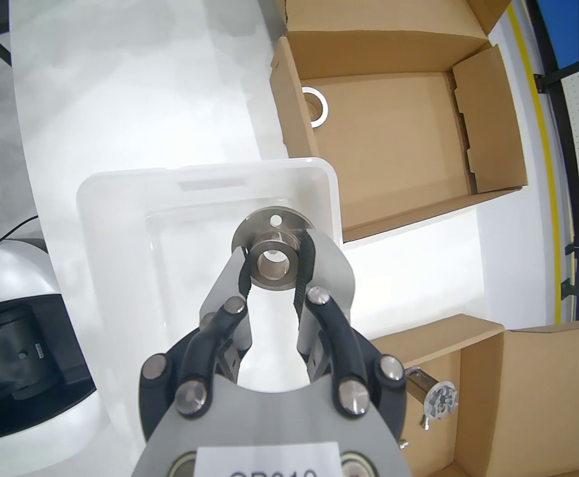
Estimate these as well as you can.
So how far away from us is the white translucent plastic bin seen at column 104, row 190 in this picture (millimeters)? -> The white translucent plastic bin seen at column 104, row 190 is at a depth of 159mm.
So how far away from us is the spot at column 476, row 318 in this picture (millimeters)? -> The spot at column 476, row 318 is at a depth of 319mm.
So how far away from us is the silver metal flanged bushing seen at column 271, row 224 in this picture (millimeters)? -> The silver metal flanged bushing seen at column 271, row 224 is at a depth of 130mm.
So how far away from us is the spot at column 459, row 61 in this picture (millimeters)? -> The spot at column 459, row 61 is at a depth of 295mm.
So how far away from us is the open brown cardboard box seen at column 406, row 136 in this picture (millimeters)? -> The open brown cardboard box seen at column 406, row 136 is at a depth of 312mm.
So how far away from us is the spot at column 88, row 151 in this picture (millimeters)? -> The spot at column 88, row 151 is at a depth of 228mm.
